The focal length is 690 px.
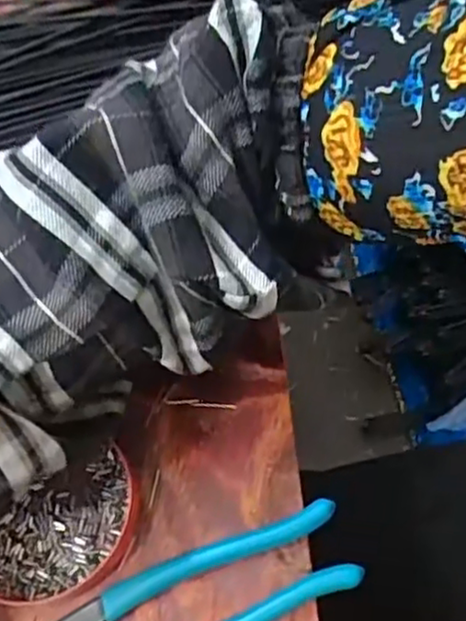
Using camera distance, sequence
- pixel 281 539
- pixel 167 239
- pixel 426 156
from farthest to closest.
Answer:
pixel 281 539 → pixel 167 239 → pixel 426 156

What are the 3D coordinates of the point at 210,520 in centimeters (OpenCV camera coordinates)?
(-1.0, 9.3, 30.4)

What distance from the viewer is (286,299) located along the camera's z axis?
239 millimetres

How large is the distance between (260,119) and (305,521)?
0.541ft

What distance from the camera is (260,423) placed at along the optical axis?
32.2cm

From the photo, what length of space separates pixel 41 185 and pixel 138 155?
0.03m

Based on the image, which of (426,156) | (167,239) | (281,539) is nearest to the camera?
(426,156)

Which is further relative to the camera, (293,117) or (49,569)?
(49,569)

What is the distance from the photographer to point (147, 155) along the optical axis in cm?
22.1

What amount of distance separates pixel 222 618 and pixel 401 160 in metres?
0.20

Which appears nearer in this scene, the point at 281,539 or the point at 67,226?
the point at 67,226

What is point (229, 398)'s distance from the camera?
1.089 feet

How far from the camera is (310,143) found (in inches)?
8.88

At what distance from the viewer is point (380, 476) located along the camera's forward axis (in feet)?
1.52

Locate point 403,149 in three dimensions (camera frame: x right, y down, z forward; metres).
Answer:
(0.051, -0.048, 0.203)

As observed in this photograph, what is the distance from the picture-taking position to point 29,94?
1.351 ft

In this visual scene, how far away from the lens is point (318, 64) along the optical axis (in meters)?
0.23

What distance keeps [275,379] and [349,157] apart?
0.474 feet

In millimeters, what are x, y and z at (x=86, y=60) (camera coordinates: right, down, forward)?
(-84, -146, 421)

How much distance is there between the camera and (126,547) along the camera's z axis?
0.997 ft

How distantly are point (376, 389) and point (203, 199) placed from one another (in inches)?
36.49

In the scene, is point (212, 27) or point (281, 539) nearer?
point (212, 27)

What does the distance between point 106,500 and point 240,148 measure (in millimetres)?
171
